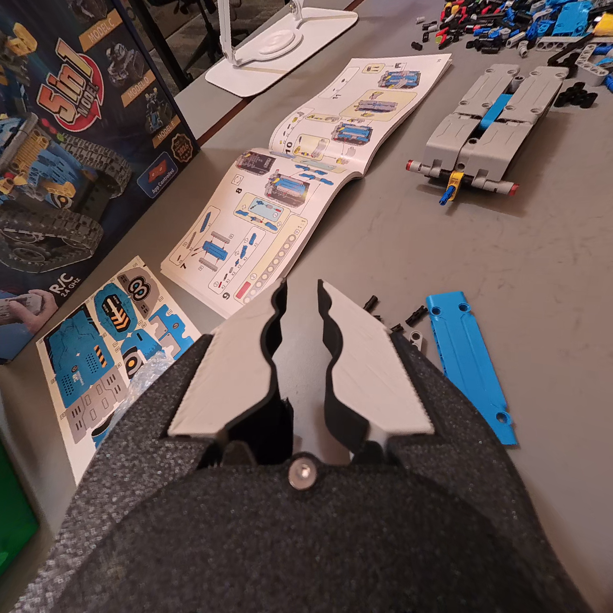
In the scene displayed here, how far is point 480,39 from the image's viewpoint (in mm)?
283

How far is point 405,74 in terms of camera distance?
0.292 metres

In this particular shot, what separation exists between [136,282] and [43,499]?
0.592 feet

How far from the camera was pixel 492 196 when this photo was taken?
0.200 metres

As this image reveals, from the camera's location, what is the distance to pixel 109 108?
0.243 metres

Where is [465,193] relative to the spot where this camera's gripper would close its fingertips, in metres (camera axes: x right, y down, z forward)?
(0.129, -0.077, 0.055)

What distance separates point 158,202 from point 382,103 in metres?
0.279

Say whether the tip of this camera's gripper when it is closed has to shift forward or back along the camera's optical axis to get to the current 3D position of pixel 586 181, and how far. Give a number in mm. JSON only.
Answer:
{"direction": "forward", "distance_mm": 33}

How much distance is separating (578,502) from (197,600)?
16.9cm

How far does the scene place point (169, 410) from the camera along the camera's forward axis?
0.068 meters

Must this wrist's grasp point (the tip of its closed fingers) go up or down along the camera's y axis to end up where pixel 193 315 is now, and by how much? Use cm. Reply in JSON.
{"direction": "down", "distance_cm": 2.3}

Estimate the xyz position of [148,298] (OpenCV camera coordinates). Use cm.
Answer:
(-15.2, -0.8, 24.7)

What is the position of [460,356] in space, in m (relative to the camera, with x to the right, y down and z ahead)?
(0.091, 0.029, 0.151)

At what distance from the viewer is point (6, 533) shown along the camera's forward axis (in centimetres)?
15.7

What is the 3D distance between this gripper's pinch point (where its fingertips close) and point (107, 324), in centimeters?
21.5

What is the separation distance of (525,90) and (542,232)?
11.0cm

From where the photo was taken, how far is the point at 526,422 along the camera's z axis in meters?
0.136

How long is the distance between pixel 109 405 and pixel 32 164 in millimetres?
211

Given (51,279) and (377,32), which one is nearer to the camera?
(51,279)

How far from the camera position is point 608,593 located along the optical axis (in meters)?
0.105

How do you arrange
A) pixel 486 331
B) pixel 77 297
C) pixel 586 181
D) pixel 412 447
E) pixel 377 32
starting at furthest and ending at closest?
pixel 377 32, pixel 77 297, pixel 586 181, pixel 486 331, pixel 412 447

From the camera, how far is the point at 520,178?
201 millimetres

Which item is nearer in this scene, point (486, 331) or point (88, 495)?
point (88, 495)

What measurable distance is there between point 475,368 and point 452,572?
130 mm

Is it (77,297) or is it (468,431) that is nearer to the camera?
(468,431)

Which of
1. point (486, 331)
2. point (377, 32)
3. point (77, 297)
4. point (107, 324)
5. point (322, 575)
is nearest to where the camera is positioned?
point (322, 575)

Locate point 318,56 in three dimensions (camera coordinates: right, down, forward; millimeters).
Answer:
(18, -362, 372)
